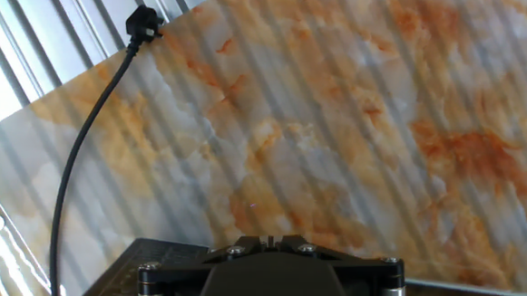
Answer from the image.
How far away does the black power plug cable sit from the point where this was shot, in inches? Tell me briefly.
In camera coordinates, the black power plug cable has a depth of 16.7 inches.
